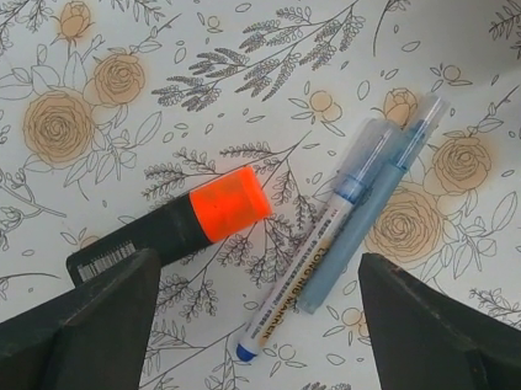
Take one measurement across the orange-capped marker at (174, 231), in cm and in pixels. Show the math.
Actual size ≈ 10.5 cm
Opposite edges: (73, 282), (261, 188)
Size in the image = √((261 − 73)² + (282 − 188)²) = 210 px
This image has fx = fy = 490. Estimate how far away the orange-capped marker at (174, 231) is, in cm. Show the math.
Depth = focal length × actual size ÷ size in the image = 490 × 10.5 ÷ 210 = 24.5 cm
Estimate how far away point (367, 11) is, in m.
0.235
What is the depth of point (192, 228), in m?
0.229
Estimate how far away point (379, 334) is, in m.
0.127
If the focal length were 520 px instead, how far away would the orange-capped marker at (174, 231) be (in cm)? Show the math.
Depth = focal length × actual size ÷ size in the image = 520 × 10.5 ÷ 210 = 26.0 cm
